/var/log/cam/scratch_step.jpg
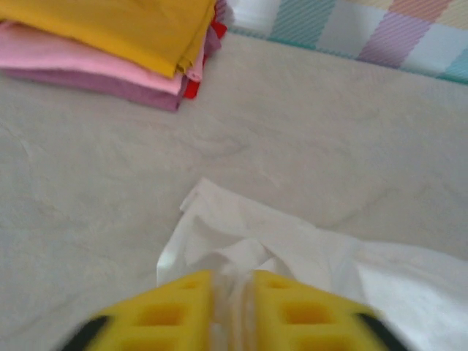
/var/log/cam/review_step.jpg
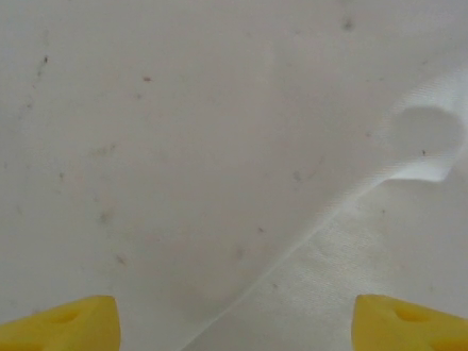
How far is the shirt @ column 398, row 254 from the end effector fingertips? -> ~91 mm
